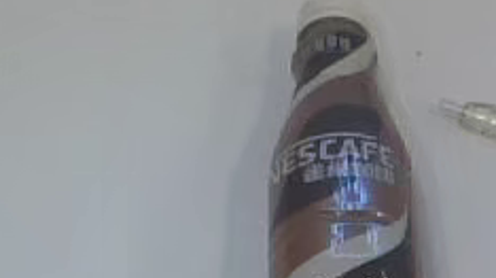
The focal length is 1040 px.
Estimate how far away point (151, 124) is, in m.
0.467
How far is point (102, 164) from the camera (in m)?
0.456
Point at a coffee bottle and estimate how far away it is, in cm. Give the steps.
Location: (344, 200)
Edge pixels: (268, 188), (412, 188)
Size in the image = 412 - 268 = 144 px
Physical size ≈ 5.5 cm
Distance from the camera = focal length * physical size / size in the image = 1040 * 5.5 / 144 = 39.7 cm
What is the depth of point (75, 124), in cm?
46.6
